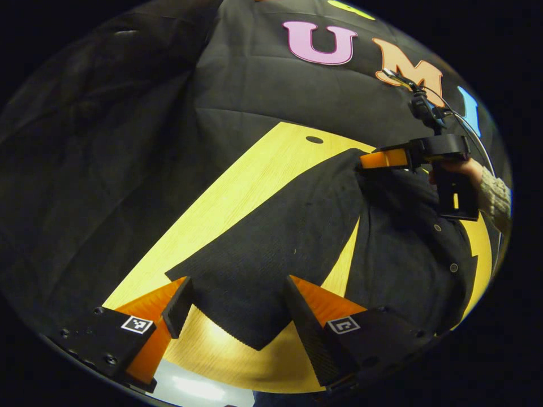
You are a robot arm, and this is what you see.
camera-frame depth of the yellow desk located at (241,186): 277 millimetres
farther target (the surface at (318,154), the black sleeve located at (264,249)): the surface at (318,154)
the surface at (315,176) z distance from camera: 306 millimetres
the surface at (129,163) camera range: 390 millimetres
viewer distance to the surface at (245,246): 188 millimetres
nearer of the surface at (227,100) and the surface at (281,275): the surface at (281,275)
